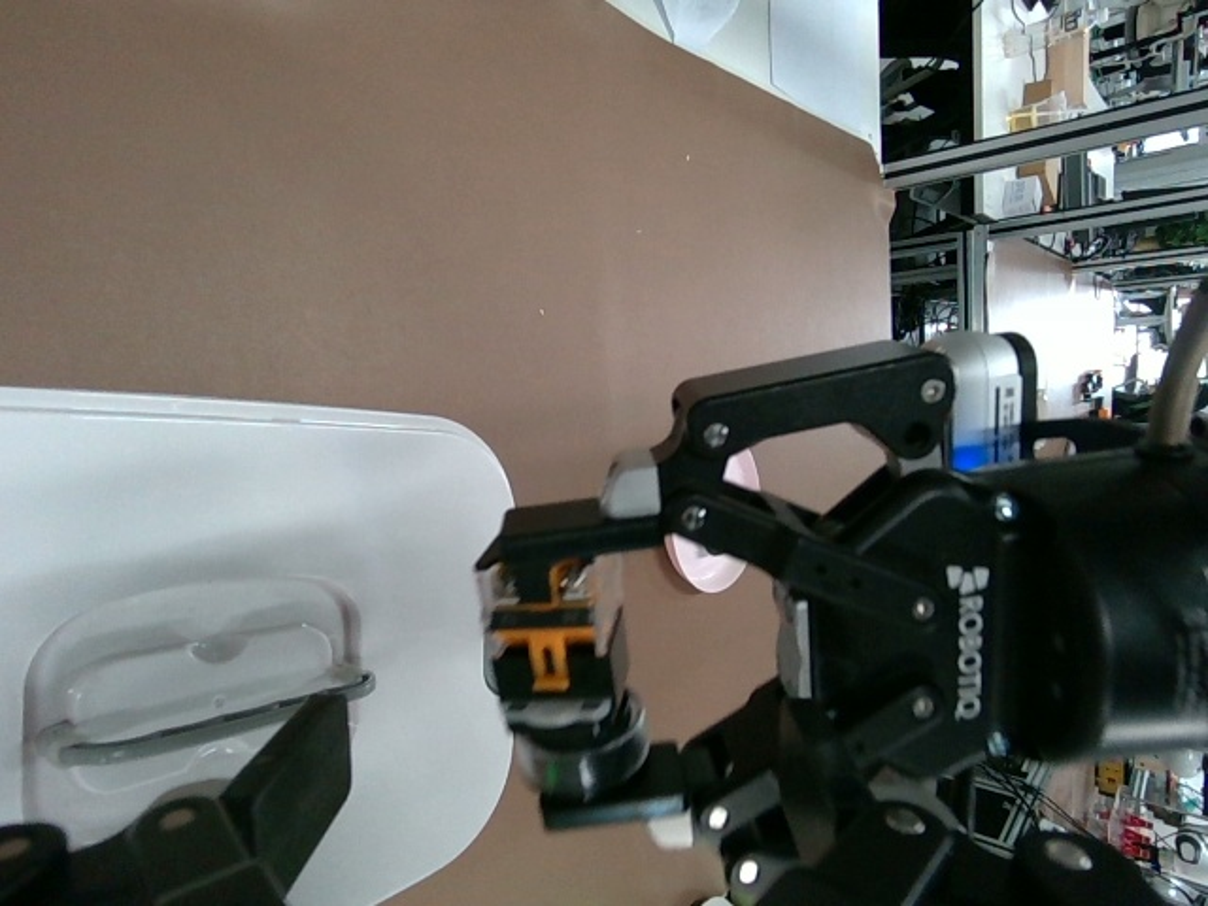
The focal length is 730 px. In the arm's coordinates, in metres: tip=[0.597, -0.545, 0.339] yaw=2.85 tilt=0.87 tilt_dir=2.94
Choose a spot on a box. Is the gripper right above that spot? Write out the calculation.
Box: pixel (227, 503)
Where the gripper would land: (491, 713)
Offset right in the image ≈ 0.006 m (measured in the arm's xy plane; from this camera angle, the point appears left of the landing spot)
Offset up in the image ≈ 0.046 m
Image right, in the arm's axes = (cos(yaw), sin(yaw)) = (cos(2.85), sin(2.85)) = (-0.958, 0.287)
Image up, in the arm's axes = (-sin(yaw), cos(yaw)) = (-0.287, -0.958)
Move = offset right · image right + offset up · image up = 0.006 · (-0.958, 0.287) + 0.046 · (-0.287, -0.958) = (-0.019, -0.042) m
New position = tip + move = (0.597, -0.545) + (-0.019, -0.042) = (0.578, -0.587) m
Distance to move = √((-0.019)² + (-0.042)²) = 0.046 m
Lined up (within 0.02 m)? 0.046 ≥ 0.02, so no
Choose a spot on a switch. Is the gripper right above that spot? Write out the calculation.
Switch: pixel (555, 667)
Where the gripper would land: (491, 713)
Offset right in the image ≈ 0.009 m
Offset up in the image ≈ 0.012 m
Image right, in the arm's axes = (cos(yaw), sin(yaw)) = (cos(2.85), sin(2.85)) = (-0.958, 0.287)
Image up, in the arm's axes = (-sin(yaw), cos(yaw)) = (-0.287, -0.958)
Move = offset right · image right + offset up · image up = 0.009 · (-0.958, 0.287) + 0.012 · (-0.287, -0.958) = (-0.012, -0.009) m
New position = tip + move = (0.597, -0.545) + (-0.012, -0.009) = (0.585, -0.554) m
Distance to move = √((-0.012)² + (-0.009)²) = 0.015 m
Lined up (within 0.02 m)? 0.015 < 0.02, so yes
